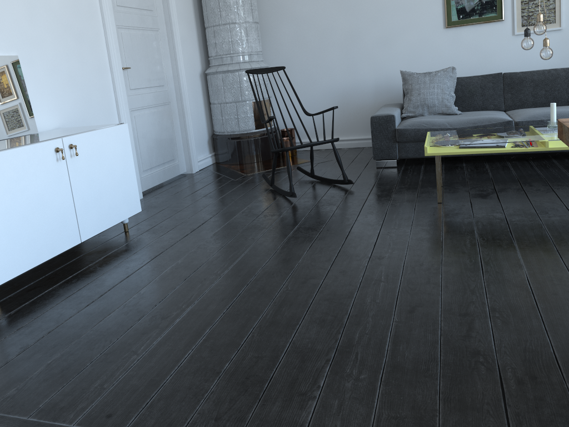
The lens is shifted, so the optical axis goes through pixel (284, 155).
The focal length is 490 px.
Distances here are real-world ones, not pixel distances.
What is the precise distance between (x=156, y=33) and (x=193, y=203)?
1871 mm

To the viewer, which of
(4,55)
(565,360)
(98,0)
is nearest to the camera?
(565,360)

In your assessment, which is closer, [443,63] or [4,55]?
[4,55]

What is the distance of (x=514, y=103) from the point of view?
4646mm

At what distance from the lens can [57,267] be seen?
110 inches

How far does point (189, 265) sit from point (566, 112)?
10.7ft

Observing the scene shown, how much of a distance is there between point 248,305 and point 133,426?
0.74 metres

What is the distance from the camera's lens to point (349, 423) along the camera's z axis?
1.35 meters

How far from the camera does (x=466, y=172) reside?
3.98 metres

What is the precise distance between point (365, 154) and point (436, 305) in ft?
10.8

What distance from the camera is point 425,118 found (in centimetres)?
453

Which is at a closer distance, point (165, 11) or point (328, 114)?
point (165, 11)

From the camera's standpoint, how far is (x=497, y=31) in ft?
16.3

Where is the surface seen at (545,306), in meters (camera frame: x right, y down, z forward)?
(0.98, 0.57, 1.83)

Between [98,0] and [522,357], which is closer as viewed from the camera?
[522,357]

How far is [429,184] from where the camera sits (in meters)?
3.71

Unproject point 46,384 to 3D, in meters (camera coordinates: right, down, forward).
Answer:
(-0.82, 0.79, 1.68)

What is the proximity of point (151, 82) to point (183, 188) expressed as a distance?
3.49 ft

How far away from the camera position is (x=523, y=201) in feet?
10.1

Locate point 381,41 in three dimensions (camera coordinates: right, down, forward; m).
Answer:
(1.06, -1.23, 5.34)

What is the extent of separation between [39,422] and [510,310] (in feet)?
5.40

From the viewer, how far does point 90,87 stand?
12.4ft

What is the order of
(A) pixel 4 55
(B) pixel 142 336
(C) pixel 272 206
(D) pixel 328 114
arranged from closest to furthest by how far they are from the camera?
(B) pixel 142 336
(A) pixel 4 55
(C) pixel 272 206
(D) pixel 328 114
